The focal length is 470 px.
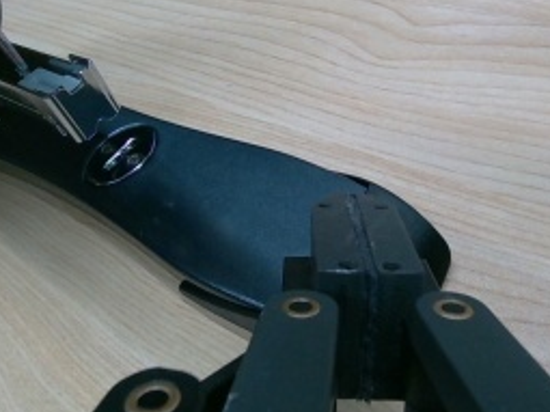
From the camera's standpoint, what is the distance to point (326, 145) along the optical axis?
16.1cm

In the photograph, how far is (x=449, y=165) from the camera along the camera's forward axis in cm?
14.2

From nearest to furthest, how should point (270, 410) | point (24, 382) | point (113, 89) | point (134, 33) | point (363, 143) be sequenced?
point (270, 410) → point (24, 382) → point (363, 143) → point (113, 89) → point (134, 33)

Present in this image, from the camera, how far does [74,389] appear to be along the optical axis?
0.426 ft

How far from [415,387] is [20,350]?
122mm

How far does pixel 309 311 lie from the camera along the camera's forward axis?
2.39 inches

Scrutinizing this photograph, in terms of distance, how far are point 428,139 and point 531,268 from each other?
5.4cm

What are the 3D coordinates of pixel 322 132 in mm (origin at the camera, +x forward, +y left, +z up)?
(166, -17, 26)

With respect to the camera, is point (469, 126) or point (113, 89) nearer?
point (469, 126)

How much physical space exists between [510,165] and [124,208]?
0.394 ft

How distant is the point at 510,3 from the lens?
0.18 m

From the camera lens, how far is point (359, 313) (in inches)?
2.60

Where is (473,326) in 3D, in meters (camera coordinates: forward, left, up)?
(0.058, -0.026, -0.016)

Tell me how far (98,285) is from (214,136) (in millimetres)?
60

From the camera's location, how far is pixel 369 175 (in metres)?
0.15

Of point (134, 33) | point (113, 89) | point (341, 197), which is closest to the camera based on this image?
point (341, 197)

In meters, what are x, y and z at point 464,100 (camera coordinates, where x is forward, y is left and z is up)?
(0.157, -0.066, 0.037)

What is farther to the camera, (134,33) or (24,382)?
(134,33)

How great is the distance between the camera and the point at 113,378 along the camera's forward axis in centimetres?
12.9

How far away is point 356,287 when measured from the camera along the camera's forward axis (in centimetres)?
6.4

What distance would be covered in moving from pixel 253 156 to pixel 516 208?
7.8cm

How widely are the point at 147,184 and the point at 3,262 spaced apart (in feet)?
0.20

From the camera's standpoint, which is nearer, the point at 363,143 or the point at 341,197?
the point at 341,197
